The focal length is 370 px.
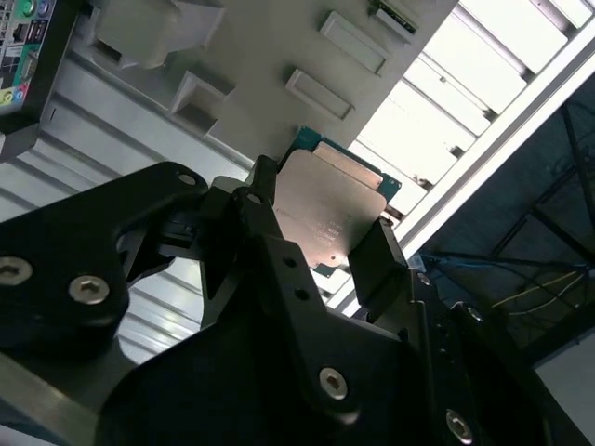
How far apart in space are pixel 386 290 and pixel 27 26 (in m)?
0.296

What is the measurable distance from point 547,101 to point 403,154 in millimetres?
124

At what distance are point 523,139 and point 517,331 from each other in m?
1.487

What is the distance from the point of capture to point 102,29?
15.9 cm

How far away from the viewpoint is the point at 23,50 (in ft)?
0.855

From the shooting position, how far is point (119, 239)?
0.254 ft

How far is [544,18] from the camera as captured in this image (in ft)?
0.919

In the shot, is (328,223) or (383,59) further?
(383,59)

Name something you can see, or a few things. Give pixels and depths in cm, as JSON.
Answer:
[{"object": "grey holder plate", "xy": [271, 56], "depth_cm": 28.9}, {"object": "cpu", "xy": [327, 212], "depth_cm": 14.1}]

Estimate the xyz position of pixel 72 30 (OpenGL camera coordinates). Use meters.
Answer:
(-0.168, 0.144, -0.273)

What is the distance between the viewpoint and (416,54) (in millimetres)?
286

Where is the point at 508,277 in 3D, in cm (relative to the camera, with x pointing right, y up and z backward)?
(79.7, -21.2, -137.2)

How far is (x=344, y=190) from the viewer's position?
137 mm

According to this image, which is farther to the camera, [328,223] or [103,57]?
[103,57]

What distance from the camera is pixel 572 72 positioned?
0.296 meters

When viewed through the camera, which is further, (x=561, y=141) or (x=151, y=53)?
(x=561, y=141)

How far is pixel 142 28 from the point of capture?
158mm
